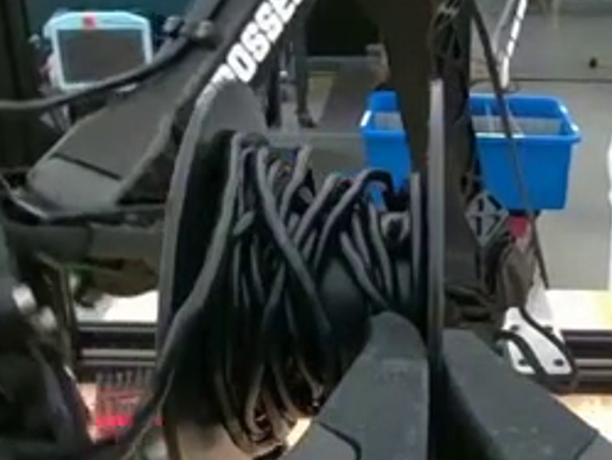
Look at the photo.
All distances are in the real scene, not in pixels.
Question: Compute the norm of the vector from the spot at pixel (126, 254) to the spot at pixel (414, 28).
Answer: 9.9 inches

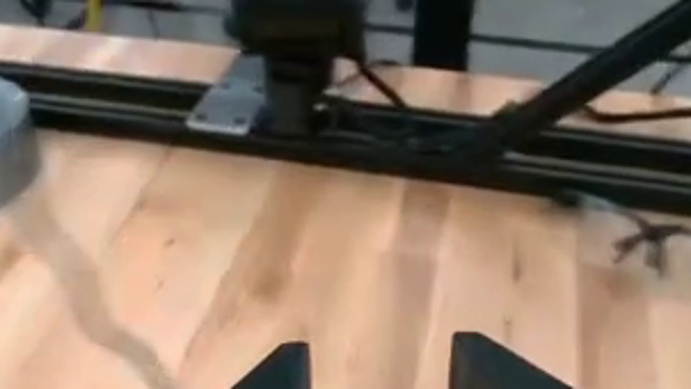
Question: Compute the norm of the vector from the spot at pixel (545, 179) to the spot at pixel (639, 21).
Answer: 94.2 inches

